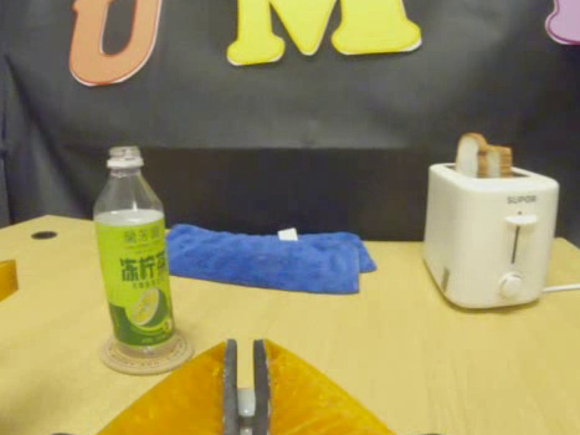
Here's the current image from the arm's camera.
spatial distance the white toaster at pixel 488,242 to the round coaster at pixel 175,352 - 13.2 inches
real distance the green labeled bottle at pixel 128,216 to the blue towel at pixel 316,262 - 13.1 inches
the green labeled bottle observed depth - 12.0 inches
